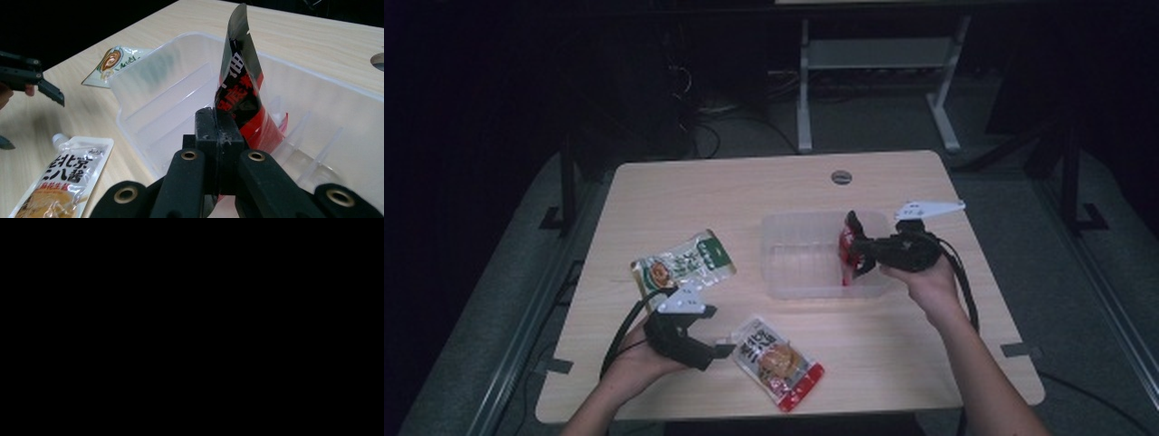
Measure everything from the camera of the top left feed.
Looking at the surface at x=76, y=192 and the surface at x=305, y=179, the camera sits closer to the surface at x=305, y=179.
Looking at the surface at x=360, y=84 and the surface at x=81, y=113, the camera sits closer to the surface at x=360, y=84.
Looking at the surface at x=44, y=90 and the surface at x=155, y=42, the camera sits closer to the surface at x=44, y=90.
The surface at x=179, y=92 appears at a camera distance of 23.5 centimeters.
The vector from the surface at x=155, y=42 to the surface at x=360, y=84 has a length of 38.2 centimeters.
